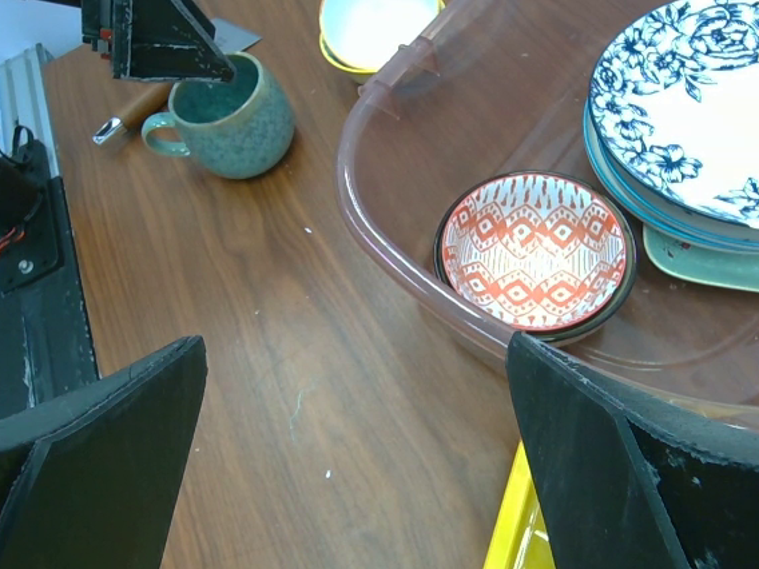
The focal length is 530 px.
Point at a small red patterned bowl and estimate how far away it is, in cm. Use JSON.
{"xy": [533, 247], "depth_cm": 39.4}
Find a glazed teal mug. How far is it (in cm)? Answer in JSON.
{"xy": [234, 124], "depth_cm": 45.2}
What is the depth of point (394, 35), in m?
0.480
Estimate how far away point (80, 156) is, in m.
0.604
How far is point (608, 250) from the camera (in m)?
0.347
